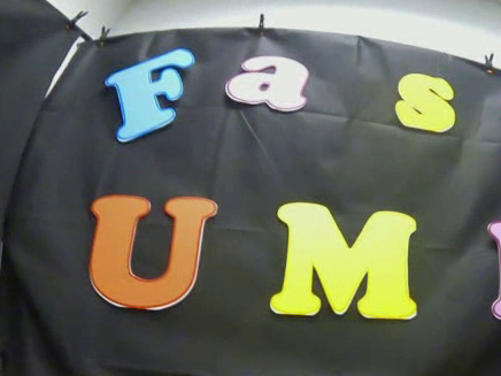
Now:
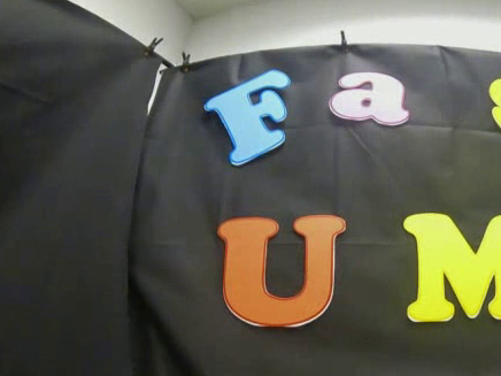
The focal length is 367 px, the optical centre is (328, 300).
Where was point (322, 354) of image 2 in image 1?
[180, 340]
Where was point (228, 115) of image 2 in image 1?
[125, 91]
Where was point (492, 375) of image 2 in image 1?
[357, 375]
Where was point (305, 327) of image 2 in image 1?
[165, 310]
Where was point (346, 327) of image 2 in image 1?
[206, 313]
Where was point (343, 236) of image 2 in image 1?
[213, 220]
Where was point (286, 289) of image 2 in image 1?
[150, 270]
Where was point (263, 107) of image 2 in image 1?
[161, 85]
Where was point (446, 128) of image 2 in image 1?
[342, 118]
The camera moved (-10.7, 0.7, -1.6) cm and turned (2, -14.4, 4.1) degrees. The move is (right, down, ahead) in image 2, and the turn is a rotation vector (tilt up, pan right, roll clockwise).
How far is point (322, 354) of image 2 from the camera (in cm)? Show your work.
In image 1: (180, 340)
Lens distortion: too large to triangulate
Estimated depth: about 79.1 cm
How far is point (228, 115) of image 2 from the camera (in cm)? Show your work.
In image 1: (125, 91)
Lens distortion: too large to triangulate
Estimated depth: about 90.9 cm
